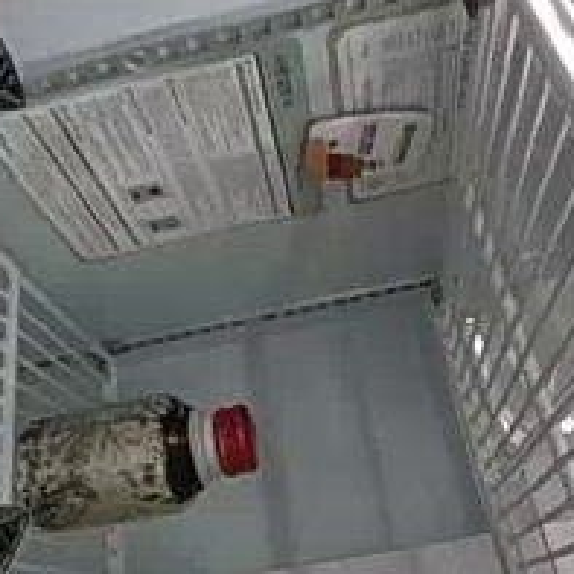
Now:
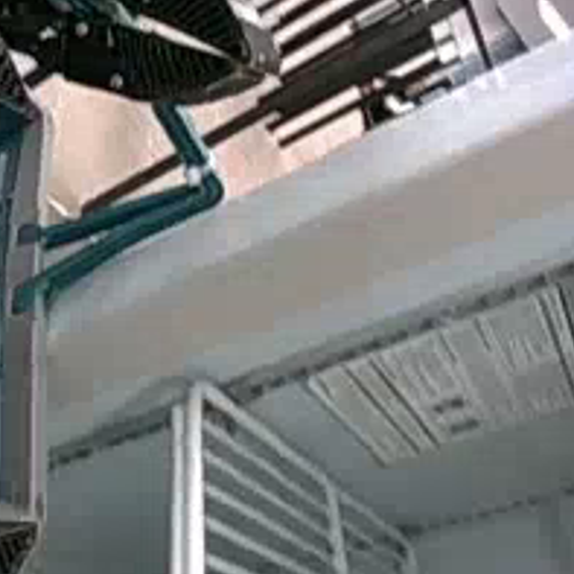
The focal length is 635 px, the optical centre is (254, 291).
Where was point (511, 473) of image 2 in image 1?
[214, 290]
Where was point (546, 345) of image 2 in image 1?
[244, 131]
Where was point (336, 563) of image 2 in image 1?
[5, 347]
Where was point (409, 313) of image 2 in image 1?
[90, 51]
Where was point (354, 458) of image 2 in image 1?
[46, 246]
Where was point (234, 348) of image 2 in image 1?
out of view
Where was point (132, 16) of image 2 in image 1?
out of view
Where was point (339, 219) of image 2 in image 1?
out of view
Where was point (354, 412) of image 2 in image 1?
[39, 182]
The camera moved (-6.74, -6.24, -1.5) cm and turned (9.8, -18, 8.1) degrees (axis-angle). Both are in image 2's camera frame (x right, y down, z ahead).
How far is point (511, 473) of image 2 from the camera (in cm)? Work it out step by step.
Match in image 1: (214, 290)
Lens distortion: small
Without the rotation = (214, 290) rotated by (-9.8, 18, -8.1) degrees = (426, 393)
Disparity in x = 426 - 511 = -85 px
Pixels from centre = 426 - 254 = 172 px
Depth = (focal length * move right - pixels from centre * move ahead) / disparity = (635 * (-6.74) - 172 * (-1.5)) / (-85) = (-4279.9 - (-258)) / (-85) = -4021.9 / (-85) = 47.3 cm
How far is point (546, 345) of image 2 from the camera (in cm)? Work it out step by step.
Match in image 1: (244, 131)
Lens distortion: small
Without the rotation = (244, 131) rotated by (-9.8, 18, -8.1) degrees = (431, 228)
Disparity in y = 228 - 345 = -117 px
Pixels from centre = 228 - 291 = -63 px
Depth = (focal length * move down - pixels from centre * move ahead) / disparity = (635 * (-6.24) - (-63) * (-1.5)) / (-117) = (-3962.4 - 94.5) / (-117) = -4056.9 / (-117) = 34.7 cm
